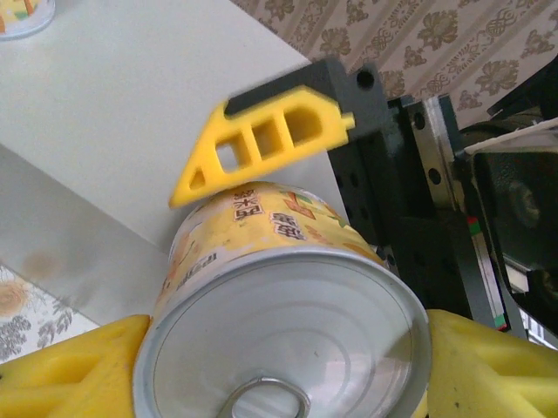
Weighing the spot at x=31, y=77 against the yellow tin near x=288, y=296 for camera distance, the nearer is the yellow tin near x=288, y=296.
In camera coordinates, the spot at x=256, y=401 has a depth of nine centimetres.
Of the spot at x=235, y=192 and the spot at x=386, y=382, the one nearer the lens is the spot at x=386, y=382.
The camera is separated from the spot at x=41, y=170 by sixteen centimetres.
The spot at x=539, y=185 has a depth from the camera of seven centimetres.
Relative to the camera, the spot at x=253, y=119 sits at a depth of ten centimetres.
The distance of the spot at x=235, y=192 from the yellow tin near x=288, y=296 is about five centimetres.
